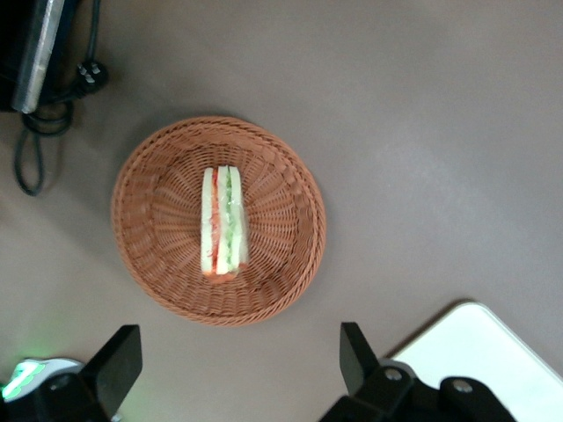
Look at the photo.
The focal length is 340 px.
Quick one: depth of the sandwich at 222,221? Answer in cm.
41.8

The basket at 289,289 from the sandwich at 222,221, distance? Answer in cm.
14.1

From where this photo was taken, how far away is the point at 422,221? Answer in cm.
48.7

